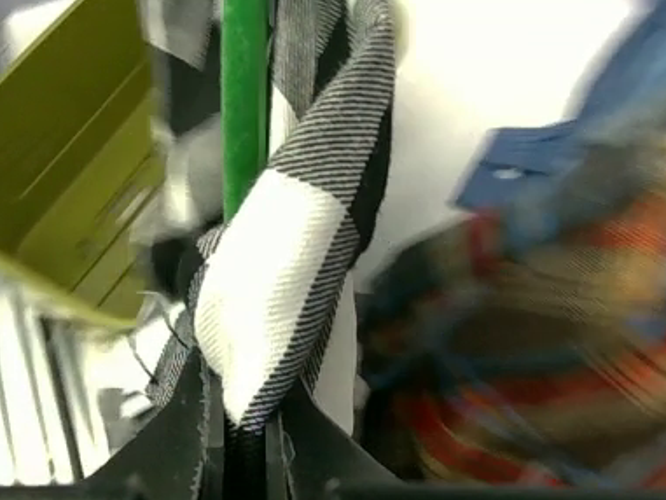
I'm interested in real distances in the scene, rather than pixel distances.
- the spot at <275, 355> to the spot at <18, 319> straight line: 58.6 cm.
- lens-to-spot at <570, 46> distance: 80.1 cm.
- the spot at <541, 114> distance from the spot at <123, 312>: 47.5 cm.
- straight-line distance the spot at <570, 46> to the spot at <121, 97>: 49.7 cm.
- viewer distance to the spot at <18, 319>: 60.9 cm.
